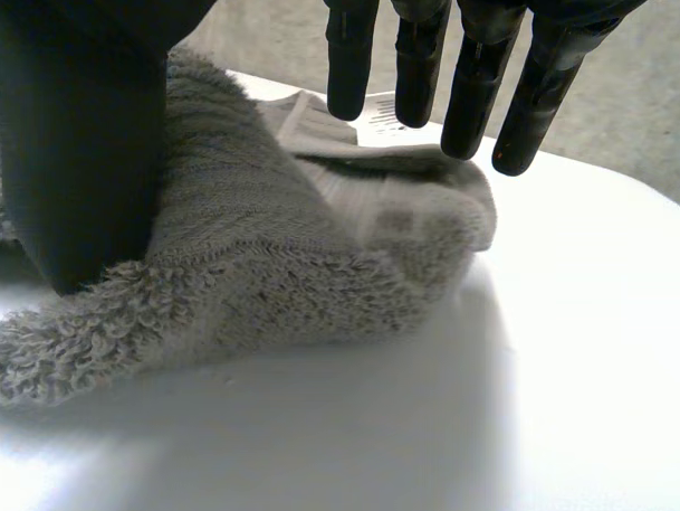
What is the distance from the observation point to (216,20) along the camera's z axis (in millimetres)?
638

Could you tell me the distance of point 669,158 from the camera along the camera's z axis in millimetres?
608

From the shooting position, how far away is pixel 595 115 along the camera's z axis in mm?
602

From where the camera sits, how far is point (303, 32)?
62.4 centimetres

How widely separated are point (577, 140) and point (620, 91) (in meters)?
0.08

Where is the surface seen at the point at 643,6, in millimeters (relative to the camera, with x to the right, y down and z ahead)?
(377, -310, 541)

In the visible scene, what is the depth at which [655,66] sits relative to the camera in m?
0.56

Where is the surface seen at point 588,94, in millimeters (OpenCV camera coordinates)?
(339, -219, 593)

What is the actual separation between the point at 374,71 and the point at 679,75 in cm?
39.7

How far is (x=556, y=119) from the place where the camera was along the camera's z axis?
2.009ft

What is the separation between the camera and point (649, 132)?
599mm

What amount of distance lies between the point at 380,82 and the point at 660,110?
0.38 meters

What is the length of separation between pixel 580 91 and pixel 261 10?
45.7 centimetres

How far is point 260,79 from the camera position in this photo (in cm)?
64.3

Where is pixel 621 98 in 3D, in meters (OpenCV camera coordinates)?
(0.380, -0.211, 0.588)

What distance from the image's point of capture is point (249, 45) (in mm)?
645
